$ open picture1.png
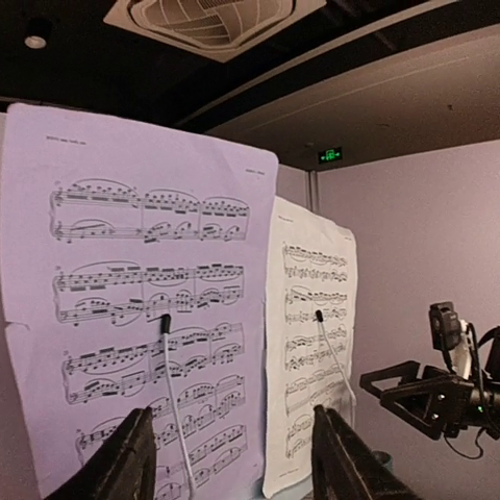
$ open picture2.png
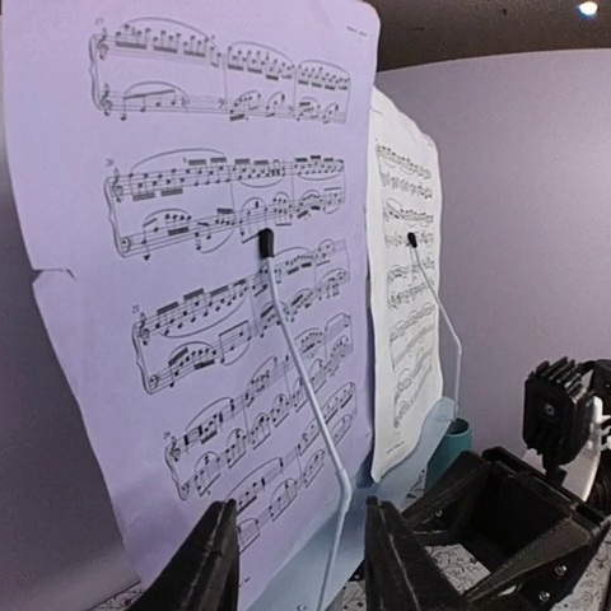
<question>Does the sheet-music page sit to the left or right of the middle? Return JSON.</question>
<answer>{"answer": "right"}</answer>
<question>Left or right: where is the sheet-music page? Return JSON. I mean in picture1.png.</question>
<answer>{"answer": "left"}</answer>
